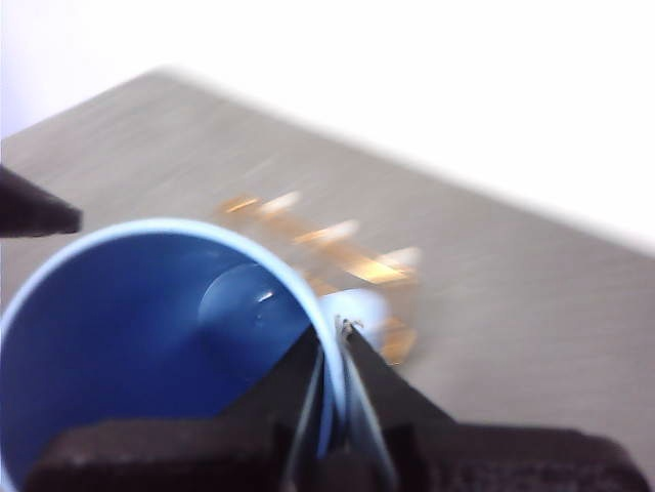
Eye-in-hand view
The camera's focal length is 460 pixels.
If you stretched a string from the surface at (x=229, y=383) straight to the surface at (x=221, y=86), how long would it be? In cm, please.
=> 93.5
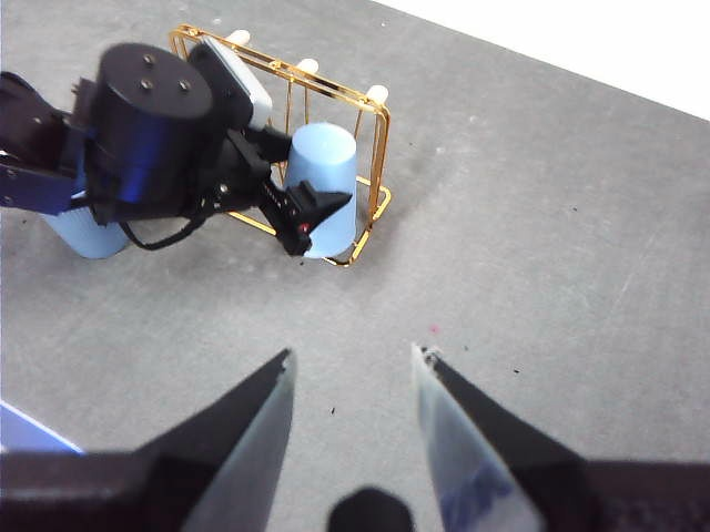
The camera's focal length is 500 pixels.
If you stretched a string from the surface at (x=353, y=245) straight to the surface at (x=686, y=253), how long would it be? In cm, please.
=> 39.6
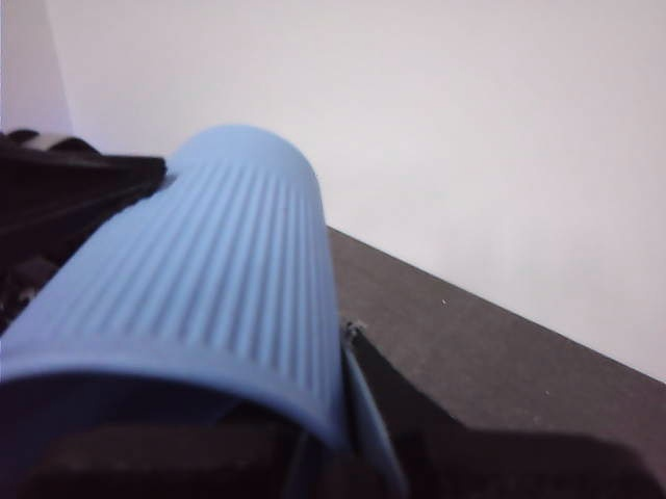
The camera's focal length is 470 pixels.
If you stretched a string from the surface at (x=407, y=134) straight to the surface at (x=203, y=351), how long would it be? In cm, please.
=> 73.3
